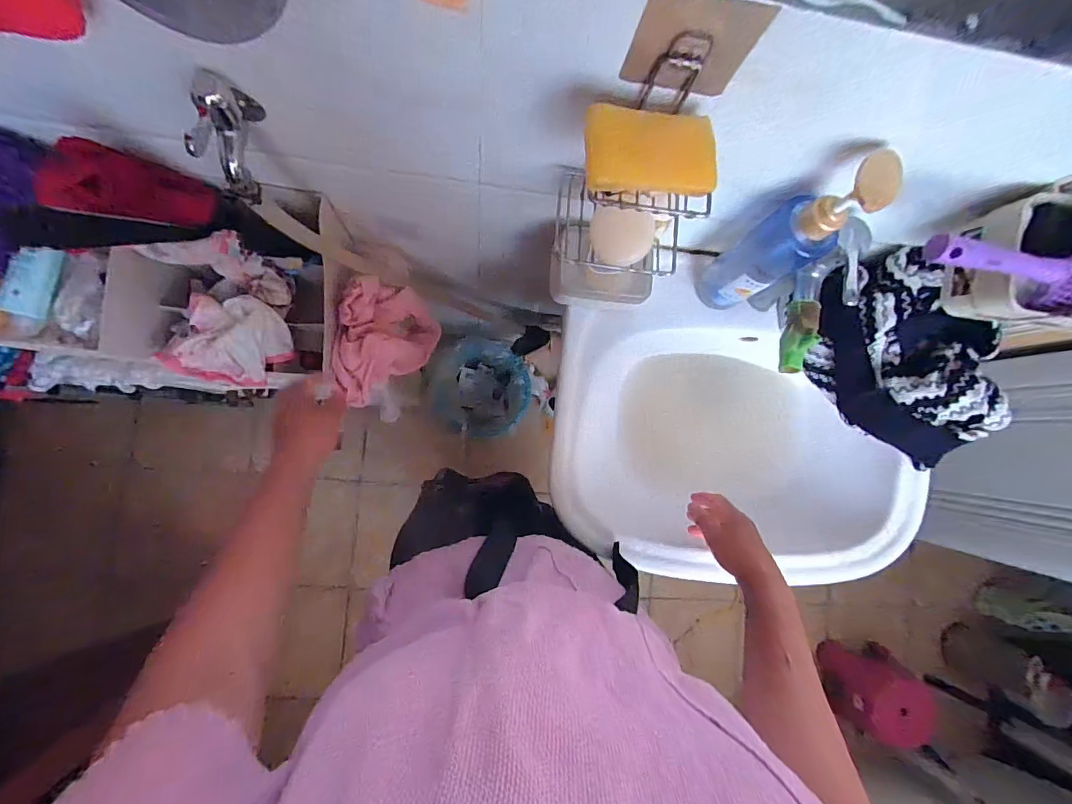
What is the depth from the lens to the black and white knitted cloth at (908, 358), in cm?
60.8
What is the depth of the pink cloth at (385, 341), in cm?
69.8
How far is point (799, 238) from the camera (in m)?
0.464
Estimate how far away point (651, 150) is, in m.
0.327
